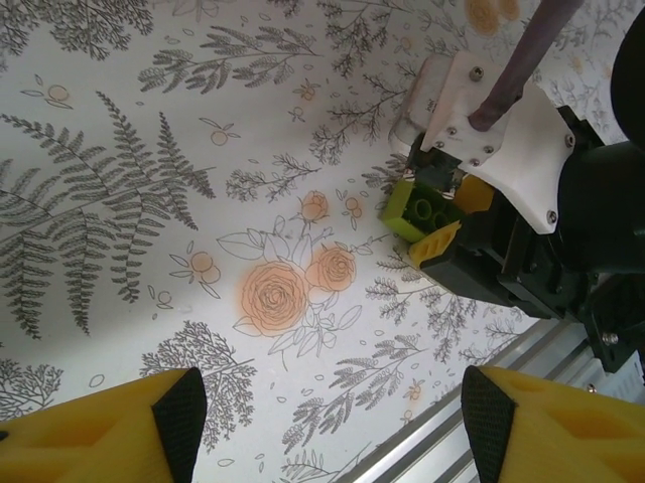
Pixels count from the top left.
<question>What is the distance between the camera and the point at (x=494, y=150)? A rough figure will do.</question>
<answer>About 15 centimeters</answer>
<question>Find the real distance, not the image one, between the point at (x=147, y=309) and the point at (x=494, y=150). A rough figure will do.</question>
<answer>About 17 centimeters</answer>
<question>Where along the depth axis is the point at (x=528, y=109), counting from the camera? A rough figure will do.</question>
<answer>About 16 centimeters</answer>
